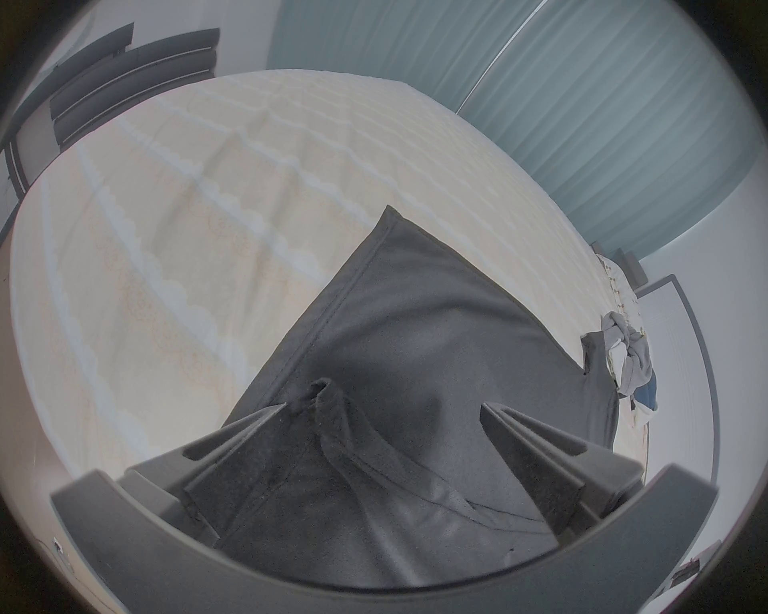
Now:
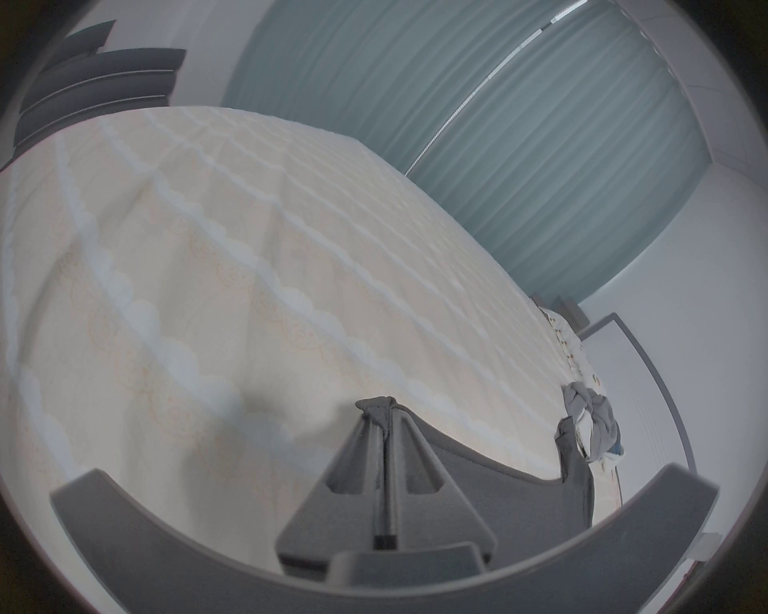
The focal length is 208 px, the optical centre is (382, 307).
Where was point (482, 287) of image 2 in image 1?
[523, 205]
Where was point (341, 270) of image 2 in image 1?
[398, 161]
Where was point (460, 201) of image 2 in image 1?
[515, 139]
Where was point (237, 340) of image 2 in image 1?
[342, 175]
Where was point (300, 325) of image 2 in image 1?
[374, 177]
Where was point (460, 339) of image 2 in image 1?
[488, 219]
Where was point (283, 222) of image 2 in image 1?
[358, 135]
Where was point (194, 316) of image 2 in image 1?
[319, 165]
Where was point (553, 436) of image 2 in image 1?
[579, 335]
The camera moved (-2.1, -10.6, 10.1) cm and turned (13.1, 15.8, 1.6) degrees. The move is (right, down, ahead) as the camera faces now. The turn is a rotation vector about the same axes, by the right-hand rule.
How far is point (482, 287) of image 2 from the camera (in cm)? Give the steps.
Match in image 1: (523, 205)
Lens distortion: too large to triangulate
Depth by eye ~ 46.3 cm
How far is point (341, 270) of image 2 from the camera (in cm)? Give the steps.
Match in image 1: (398, 161)
Lens distortion: too large to triangulate
Depth by eye ~ 18.6 cm
